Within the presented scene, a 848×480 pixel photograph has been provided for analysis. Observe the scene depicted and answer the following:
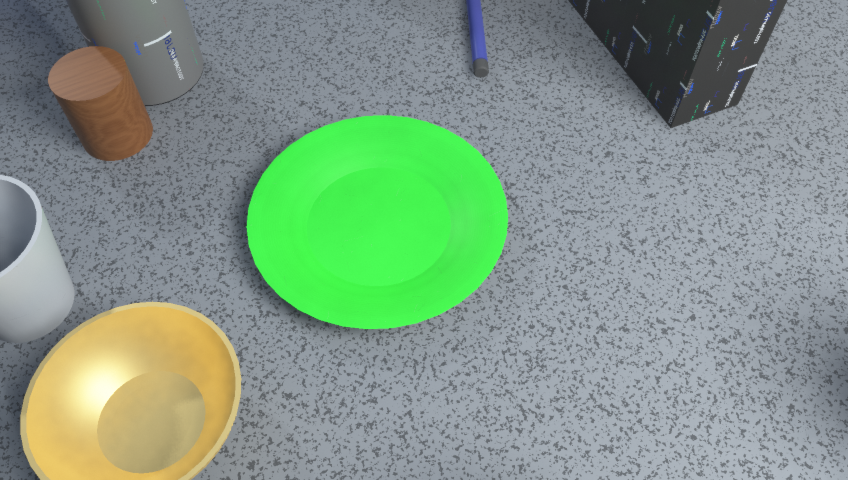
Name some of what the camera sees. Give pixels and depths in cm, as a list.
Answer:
- cylinder (101,102): 51.1 cm

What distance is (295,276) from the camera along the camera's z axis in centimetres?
48.9

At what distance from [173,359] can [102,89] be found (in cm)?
18.6

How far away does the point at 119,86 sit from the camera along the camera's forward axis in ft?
1.69

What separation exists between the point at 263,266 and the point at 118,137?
150mm

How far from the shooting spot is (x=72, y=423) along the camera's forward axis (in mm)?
436

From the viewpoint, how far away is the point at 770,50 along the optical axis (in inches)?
24.22

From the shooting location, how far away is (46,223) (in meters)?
0.44

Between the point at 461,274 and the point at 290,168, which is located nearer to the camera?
the point at 461,274

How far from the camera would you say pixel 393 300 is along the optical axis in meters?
0.48

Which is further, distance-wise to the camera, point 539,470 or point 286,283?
point 286,283

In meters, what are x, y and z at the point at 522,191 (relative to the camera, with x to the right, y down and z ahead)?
(0.068, -0.033, 0.540)

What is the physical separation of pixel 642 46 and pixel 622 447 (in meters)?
0.29

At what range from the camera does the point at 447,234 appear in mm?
516

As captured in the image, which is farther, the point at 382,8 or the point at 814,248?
the point at 382,8

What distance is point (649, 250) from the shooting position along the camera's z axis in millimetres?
513

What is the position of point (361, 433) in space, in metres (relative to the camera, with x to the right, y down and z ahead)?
(-0.036, 0.110, 0.446)

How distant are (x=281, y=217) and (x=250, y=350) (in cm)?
9.2
